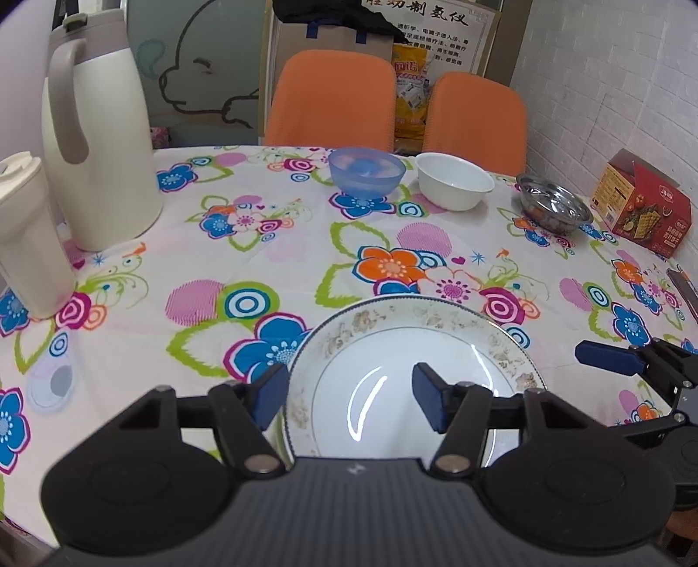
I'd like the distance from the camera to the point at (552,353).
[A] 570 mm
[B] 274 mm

[B]

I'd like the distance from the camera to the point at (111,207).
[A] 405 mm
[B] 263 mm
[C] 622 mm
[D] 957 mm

[B]

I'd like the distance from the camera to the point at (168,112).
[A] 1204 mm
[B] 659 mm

[A]

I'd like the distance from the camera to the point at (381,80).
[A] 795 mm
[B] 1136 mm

[A]

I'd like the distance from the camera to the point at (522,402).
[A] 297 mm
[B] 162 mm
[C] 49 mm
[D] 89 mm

[D]

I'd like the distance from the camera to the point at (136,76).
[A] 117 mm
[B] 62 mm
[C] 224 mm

[C]

